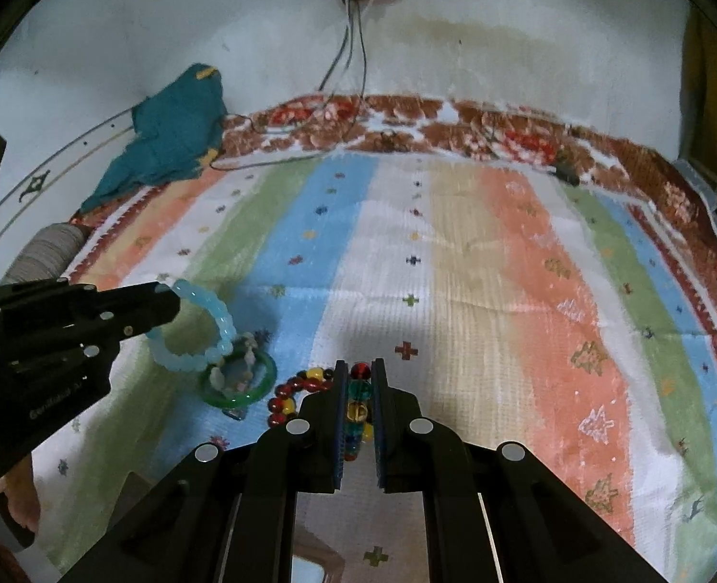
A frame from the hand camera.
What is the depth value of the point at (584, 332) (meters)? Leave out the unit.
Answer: 0.243
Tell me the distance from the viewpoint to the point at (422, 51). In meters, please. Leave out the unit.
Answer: 0.620
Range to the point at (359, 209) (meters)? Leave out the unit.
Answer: 0.422
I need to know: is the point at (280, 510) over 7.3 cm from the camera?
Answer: No
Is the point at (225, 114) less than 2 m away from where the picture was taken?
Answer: Yes
